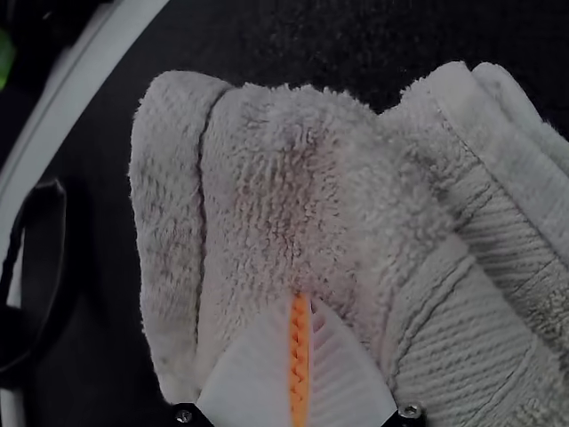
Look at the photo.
| pixel [394, 70] or pixel [516, 96] farther away | pixel [394, 70] |
